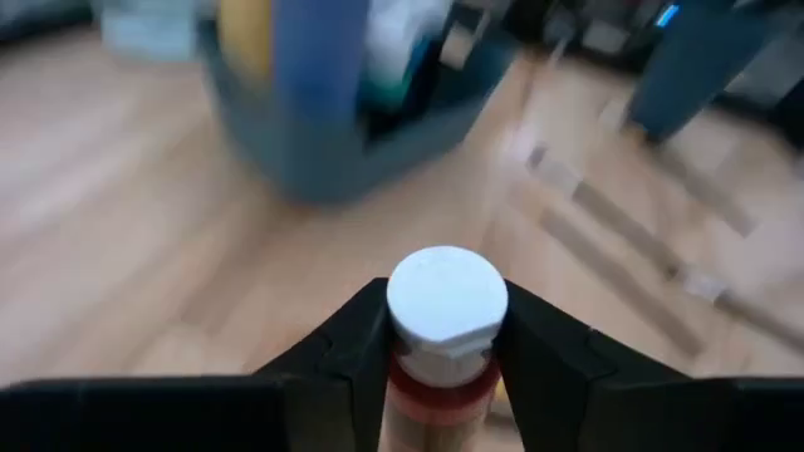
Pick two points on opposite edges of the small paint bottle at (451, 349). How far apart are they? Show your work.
True size ≈ 2.1 cm
Endpoints: (394, 348), (490, 350)
Size in the image = √((490 − 394)² + (350 − 348)²) = 96 px
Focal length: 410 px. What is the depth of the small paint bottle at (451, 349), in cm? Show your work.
Distance = focal length × true size / size in the image = 410 × 2.1 / 96 = 9.0 cm
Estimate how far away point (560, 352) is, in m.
0.066
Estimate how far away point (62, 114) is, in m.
0.278
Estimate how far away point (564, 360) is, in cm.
6.4
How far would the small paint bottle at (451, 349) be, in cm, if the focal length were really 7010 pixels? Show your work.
Distance = focal length × true size / size in the image = 7010 × 2.1 / 96 = 153.3 cm
